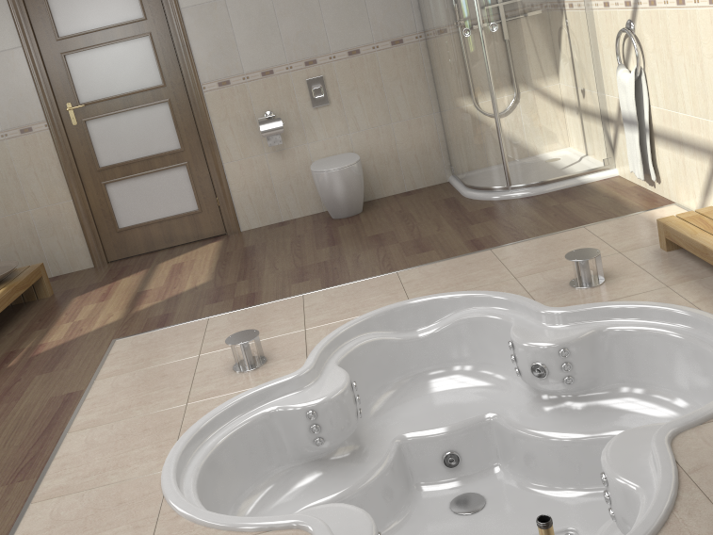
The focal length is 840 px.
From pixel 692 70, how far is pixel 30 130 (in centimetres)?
417

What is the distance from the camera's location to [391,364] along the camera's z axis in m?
3.82

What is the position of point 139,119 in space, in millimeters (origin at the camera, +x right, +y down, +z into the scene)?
(-1487, -1018, 5690)

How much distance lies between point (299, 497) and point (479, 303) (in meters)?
1.16

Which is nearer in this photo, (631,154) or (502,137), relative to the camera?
(631,154)

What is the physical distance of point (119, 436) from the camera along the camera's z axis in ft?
10.6

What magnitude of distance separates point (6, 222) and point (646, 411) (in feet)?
14.6

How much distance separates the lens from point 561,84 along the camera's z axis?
16.2 ft

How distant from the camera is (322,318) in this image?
3934 millimetres

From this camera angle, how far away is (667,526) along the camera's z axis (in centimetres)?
206

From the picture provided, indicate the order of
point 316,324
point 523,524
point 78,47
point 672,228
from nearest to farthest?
point 523,524
point 672,228
point 316,324
point 78,47

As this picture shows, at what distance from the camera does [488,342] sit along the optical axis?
3.73 m

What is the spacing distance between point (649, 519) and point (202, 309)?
9.44 feet

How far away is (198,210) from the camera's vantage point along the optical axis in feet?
19.3

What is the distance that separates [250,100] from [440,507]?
3.27 m

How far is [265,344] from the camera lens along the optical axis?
3.79 m

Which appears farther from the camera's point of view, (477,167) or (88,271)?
(88,271)

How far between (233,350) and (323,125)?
2.55m

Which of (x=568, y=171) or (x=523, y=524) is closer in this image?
(x=523, y=524)

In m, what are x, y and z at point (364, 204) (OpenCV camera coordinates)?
(0.05, -0.44, 5.88)

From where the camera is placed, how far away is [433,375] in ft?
12.7

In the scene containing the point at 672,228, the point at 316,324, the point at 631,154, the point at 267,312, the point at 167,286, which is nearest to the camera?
the point at 672,228

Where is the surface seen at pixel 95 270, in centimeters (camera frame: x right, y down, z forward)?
(-182, 2, 582)
